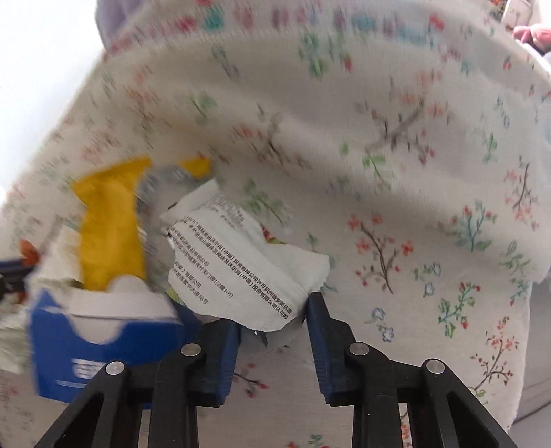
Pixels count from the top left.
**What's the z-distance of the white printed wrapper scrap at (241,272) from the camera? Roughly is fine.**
102 millimetres

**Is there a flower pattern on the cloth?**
Yes, the cloth has a flower pattern.

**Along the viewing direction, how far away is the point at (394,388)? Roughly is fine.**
46 millimetres

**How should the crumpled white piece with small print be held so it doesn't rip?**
Gently, with a light pinch

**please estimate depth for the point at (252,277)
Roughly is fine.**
102 millimetres

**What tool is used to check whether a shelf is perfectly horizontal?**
A spirit level

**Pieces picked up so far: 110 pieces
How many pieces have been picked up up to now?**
110 pieces

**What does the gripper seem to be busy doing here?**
Picking up a wrapper scrap

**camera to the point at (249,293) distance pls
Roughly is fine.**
100 millimetres

